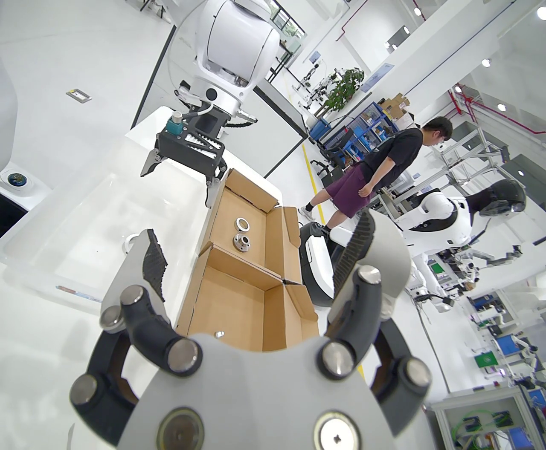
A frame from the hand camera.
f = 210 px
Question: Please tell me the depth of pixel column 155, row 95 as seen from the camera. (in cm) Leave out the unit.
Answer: 95.5

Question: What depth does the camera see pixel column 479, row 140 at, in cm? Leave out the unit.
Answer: 387.8

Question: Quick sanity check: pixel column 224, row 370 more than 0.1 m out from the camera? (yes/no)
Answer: no

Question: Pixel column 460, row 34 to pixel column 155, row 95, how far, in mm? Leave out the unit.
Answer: 5831

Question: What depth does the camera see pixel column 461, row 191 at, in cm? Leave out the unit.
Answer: 424.9

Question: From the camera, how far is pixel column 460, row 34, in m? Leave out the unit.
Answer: 3.497

